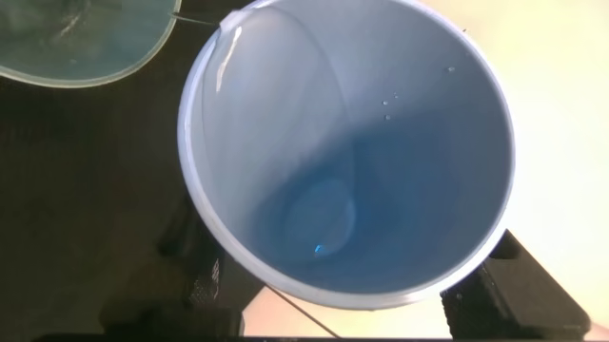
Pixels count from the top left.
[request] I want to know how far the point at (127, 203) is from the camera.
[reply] 23.4 centimetres
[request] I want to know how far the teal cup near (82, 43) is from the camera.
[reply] 12.6 centimetres
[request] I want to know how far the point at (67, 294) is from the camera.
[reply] 22.2 centimetres
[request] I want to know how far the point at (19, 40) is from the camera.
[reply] 13.2 centimetres
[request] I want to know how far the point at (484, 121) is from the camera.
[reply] 8.7 centimetres
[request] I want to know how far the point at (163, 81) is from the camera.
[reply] 22.0 centimetres
